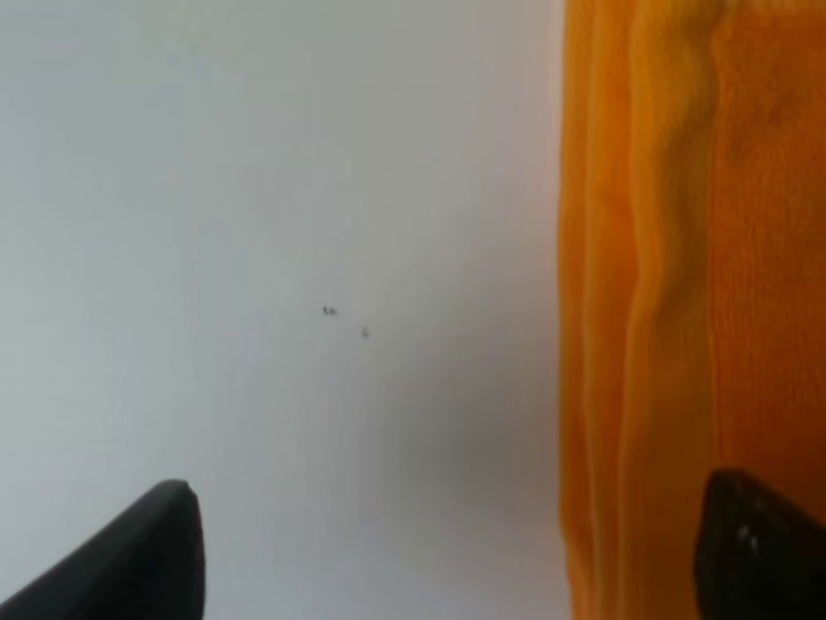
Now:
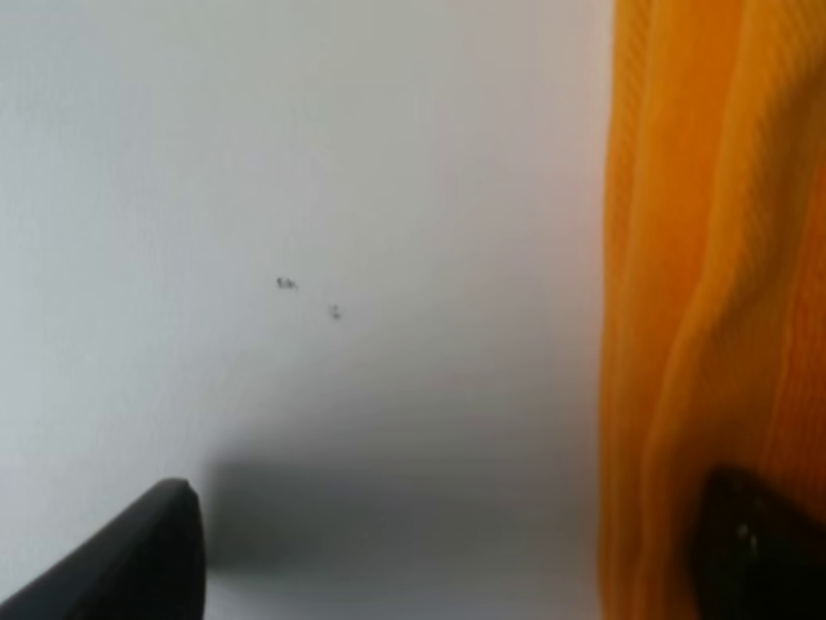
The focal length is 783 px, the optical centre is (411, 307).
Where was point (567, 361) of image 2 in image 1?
[527, 372]
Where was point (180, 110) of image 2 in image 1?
[257, 194]
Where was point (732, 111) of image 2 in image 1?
[626, 200]
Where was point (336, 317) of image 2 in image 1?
[365, 336]
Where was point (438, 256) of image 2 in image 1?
[435, 296]
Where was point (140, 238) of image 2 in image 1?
[226, 282]
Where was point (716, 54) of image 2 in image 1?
[616, 164]
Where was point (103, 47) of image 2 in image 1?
[207, 151]
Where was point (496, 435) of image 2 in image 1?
[477, 427]
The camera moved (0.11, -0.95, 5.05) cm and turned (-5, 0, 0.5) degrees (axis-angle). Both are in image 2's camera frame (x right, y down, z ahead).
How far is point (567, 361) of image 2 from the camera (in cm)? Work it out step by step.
In image 1: (527, 372)
Lens distortion: small
Without the rotation = (527, 372) rotated by (5, 0, -0.5) degrees = (527, 303)
Parallax in y = 303 − 361 = -58 px
Pixels from centre = 303 − 307 = -4 px
Depth = (focal length × move down − pixels from centre × move ahead) ÷ parallax = (783 × (-0.95) − (-4) × 5.05) ÷ (-58) = (-743.85 − (-20.2)) ÷ (-58) = -723.65 ÷ (-58) = 12.5 cm
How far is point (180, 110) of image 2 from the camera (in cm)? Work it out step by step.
In image 1: (257, 194)
Lens distortion: small
Without the rotation = (257, 194) rotated by (5, 0, -0.5) degrees = (253, 125)
Parallax in x = 253 − 180 = 73 px
Pixels from centre = 253 − 411 = -158 px
Depth = (focal length × move right − pixels from centre × move ahead) ÷ parallax = (783 × 0.11 − (-158) × 5.05) ÷ 73 = (86.13 − (-797.9)) ÷ 73 = 884.03 ÷ 73 = 12.1 cm
